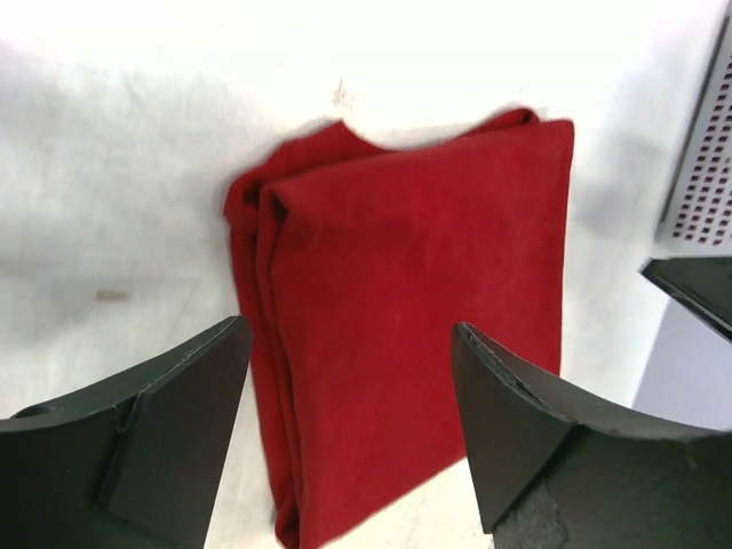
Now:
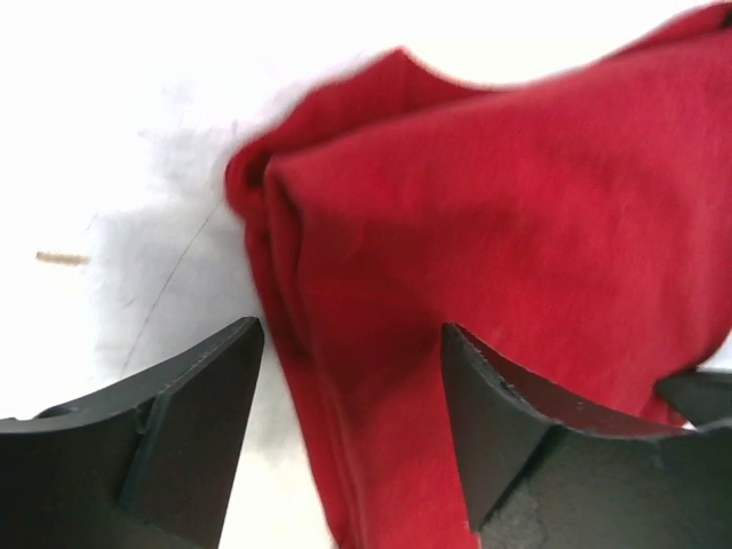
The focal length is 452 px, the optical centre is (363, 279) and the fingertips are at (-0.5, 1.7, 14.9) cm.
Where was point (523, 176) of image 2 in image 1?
[414, 204]
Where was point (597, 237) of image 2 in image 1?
[459, 248]
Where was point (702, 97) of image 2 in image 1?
[516, 163]
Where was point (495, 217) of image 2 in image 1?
[398, 232]
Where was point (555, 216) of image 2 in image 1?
[433, 232]
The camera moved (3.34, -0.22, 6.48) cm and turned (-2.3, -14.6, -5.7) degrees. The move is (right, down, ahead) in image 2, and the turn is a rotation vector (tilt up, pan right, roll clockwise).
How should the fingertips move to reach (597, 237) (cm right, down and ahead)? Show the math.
In image 1: (459, 248)
Lens distortion: small
Corrected for the turn = (459, 248) rotated by (2.3, 14.6, 5.7) degrees = (594, 243)
Shift in y = 243 − 237 = 6 px, too small to triangulate
Depth by eye ≈ 17.8 cm
Right of the camera = (x − centre x) × depth ÷ focal length = (597 − 363) × 17.8 ÷ 452 = 9.2 cm
Down from the camera = (y − centre y) × depth ÷ focal length = (237 − 279) × 17.8 ÷ 452 = -1.7 cm
From the fingertips = (right, down, depth) − fingertips = (9.2, -1.7, 17.8) − (-0.5, 1.7, 14.9) = (9.7, -3.4, 2.9) cm
Between the fingers? no
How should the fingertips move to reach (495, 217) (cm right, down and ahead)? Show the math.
In image 1: (398, 232)
Lens distortion: small
Corrected for the turn = (398, 232) rotated by (2.3, 14.6, 5.7) degrees = (525, 220)
Shift in x = 525 − 495 = 30 px
Pixels from centre = 525 − 363 = 162 px
Depth = (focal length × move right − pixels from centre × move ahead) ÷ shift = (452 × 3.34 − 162 × 6.48) ÷ 30 = (1509.68 − 1049.76) ÷ 30 = 459.92 ÷ 30 = 15.3 cm
Right of the camera = (x − centre x) × depth ÷ focal length = (495 − 363) × 15.3 ÷ 452 = 4.5 cm
Down from the camera = (y − centre y) × depth ÷ focal length = (217 − 279) × 15.3 ÷ 452 = -2.1 cm
From the fingertips = (right, down, depth) − fingertips = (4.5, -2.1, 15.3) − (-0.5, 1.7, 14.9) = (5.0, -3.8, 0.4) cm
Between the fingers? no
